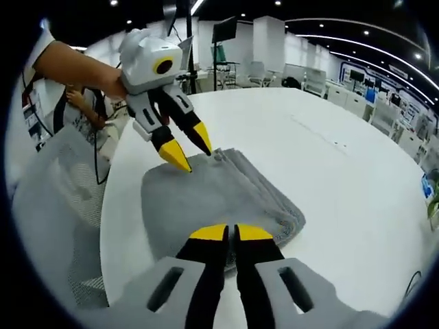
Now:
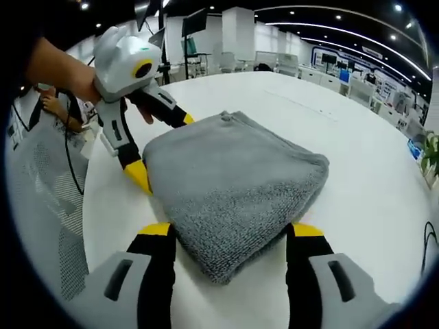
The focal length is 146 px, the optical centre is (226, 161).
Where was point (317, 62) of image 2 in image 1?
[346, 77]
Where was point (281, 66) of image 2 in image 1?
[309, 81]
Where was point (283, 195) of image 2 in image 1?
hidden
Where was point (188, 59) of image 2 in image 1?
[218, 66]
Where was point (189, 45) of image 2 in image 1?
[219, 52]
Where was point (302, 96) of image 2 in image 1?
[320, 123]
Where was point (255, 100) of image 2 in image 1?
[271, 126]
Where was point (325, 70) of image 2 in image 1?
[352, 88]
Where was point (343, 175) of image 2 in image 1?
[334, 220]
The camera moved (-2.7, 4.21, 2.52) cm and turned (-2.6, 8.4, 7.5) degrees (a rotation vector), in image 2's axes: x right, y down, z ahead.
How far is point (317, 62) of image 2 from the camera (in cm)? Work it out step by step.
In image 1: (346, 77)
Lens distortion: too large to triangulate
Depth by eye ≈ 431.0 cm
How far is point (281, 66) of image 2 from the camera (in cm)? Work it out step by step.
In image 1: (309, 81)
Lens distortion: too large to triangulate
Depth by eye ≈ 232.1 cm
